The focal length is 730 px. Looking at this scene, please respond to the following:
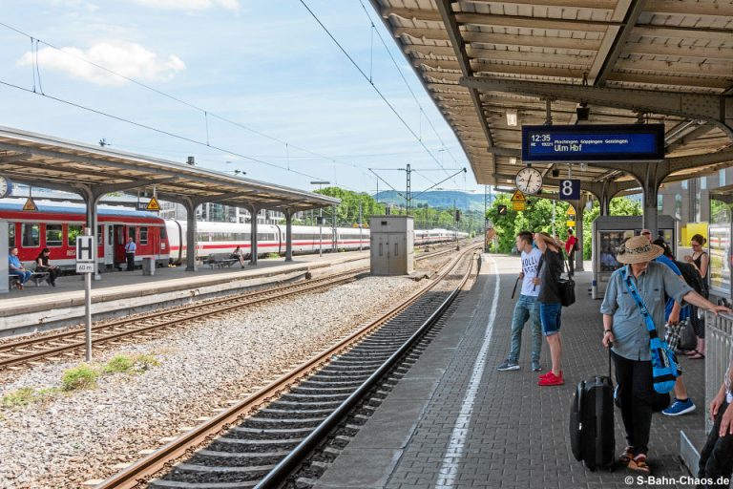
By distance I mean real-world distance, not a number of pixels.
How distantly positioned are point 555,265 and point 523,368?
1.77 metres

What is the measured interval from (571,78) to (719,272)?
382cm

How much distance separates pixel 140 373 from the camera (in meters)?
10.3

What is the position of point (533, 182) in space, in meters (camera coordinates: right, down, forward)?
(4.23, -1.56, 18.52)

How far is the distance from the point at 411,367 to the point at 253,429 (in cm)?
318

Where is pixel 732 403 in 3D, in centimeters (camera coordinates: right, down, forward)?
(188, 82, 375)

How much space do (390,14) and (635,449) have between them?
5.19 meters

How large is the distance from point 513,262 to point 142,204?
21.5 m

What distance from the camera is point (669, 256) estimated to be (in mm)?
8352

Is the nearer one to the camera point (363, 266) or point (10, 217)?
point (10, 217)

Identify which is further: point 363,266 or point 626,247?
point 363,266

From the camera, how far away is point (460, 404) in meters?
7.49

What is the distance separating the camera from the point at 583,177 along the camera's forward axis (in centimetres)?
2395

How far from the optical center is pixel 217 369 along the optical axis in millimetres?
10719

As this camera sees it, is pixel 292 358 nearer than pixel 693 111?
No

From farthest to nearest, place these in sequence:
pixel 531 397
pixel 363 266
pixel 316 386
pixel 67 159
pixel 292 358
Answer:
pixel 363 266, pixel 67 159, pixel 292 358, pixel 316 386, pixel 531 397

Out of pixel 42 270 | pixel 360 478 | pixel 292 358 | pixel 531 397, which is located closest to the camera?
pixel 360 478

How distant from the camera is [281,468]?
5562 mm

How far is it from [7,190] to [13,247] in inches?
182

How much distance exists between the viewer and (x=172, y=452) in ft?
21.1

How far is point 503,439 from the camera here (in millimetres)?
6125

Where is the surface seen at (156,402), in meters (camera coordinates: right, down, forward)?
(-2.50, 1.88, 8.66)

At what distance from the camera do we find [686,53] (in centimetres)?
857
